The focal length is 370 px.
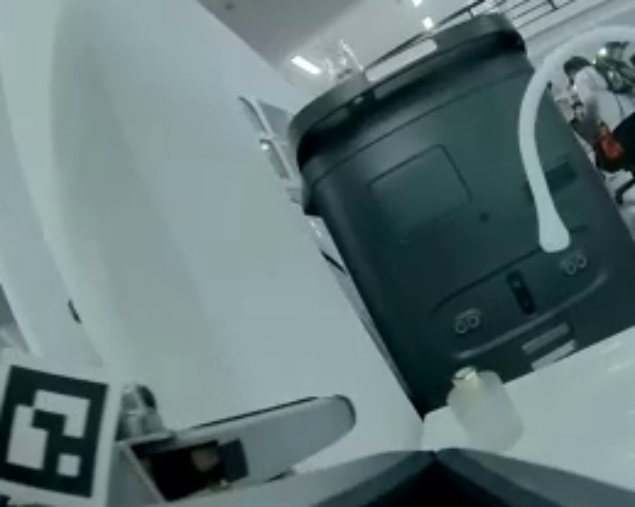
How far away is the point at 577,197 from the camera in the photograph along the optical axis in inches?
21.84

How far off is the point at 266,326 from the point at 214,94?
1.089 ft

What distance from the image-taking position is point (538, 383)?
378mm

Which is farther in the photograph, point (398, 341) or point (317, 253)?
point (398, 341)

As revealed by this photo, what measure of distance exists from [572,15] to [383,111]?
561.3 centimetres

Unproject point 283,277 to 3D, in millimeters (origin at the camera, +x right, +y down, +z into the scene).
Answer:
(-41, 29, 451)

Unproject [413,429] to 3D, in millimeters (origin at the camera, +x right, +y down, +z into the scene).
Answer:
(129, 261, 497)

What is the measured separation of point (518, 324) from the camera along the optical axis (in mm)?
589

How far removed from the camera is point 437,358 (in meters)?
0.652

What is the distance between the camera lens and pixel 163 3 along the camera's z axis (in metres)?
0.498

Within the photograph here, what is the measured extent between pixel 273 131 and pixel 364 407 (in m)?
1.998

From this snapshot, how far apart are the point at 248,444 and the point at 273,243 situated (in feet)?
1.012

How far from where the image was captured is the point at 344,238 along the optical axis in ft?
2.385

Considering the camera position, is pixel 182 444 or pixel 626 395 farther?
pixel 626 395

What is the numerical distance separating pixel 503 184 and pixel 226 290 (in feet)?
1.606

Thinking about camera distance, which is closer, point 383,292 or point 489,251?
point 489,251

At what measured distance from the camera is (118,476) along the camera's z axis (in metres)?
0.154

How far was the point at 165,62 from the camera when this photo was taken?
45.2 cm

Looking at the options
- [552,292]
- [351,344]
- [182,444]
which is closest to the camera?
[182,444]

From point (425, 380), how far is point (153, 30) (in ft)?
2.351

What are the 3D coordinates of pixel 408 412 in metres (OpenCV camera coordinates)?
(0.126, 0.239, 0.513)

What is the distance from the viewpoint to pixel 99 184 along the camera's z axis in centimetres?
37.0

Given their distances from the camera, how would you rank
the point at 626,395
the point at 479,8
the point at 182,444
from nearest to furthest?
the point at 182,444, the point at 626,395, the point at 479,8
